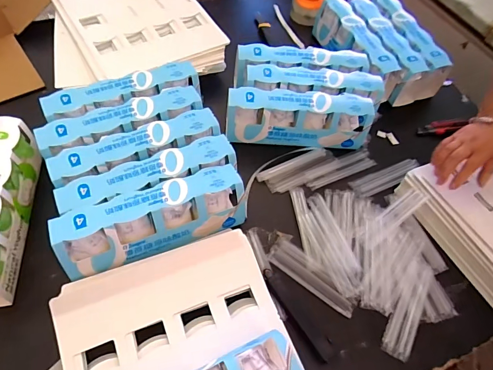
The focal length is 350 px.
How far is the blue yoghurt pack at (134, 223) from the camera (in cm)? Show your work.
Endpoints: (53, 251), (244, 188)
Real span ≈ 30.3 cm
Apparent span = sqrt((244 - 53)^2 + (251 - 188)^2) = 201 px
Depth = focal length * real span / apparent span = 350 * 30.3 / 201 = 52.8 cm
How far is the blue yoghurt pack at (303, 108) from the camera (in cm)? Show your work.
Endpoints: (226, 114), (373, 122)
Real span ≈ 28.8 cm
Apparent span = sqrt((373 - 226)^2 + (122 - 114)^2) = 147 px
Depth = focal length * real span / apparent span = 350 * 28.8 / 147 = 68.6 cm
